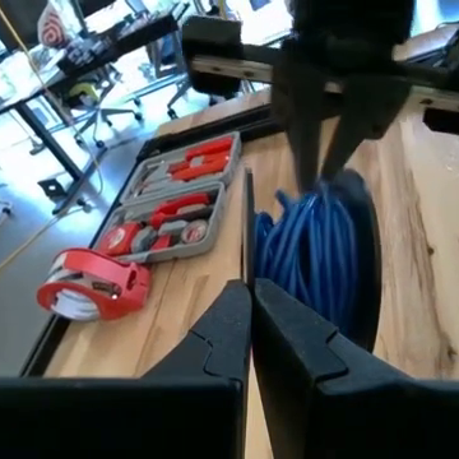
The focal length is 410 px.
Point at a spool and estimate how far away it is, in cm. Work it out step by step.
Position in the image: (93, 288)
Edges: (49, 275), (143, 303)
Apparent size = sqrt((143 - 49)^2 + (303 - 275)^2) = 98 px
Real size: about 11.9 cm
Depth = focal length * real size / apparent size = 410 * 11.9 / 98 = 49.8 cm
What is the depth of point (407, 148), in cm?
49.3
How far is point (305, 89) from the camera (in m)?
0.241
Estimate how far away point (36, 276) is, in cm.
252.8
